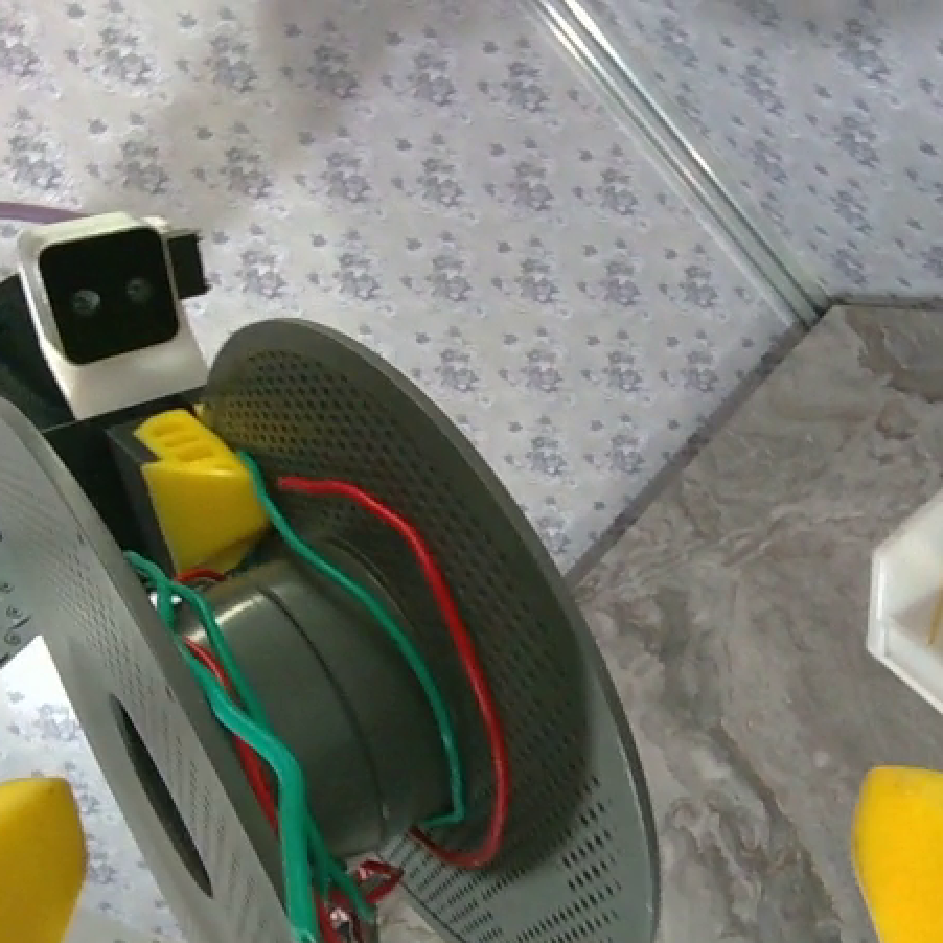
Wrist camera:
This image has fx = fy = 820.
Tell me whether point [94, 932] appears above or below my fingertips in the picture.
below

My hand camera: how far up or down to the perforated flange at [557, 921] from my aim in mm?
down 94

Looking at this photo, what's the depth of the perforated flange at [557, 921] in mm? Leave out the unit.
186

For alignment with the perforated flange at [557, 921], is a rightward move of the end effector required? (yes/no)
yes

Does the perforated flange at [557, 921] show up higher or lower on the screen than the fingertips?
lower

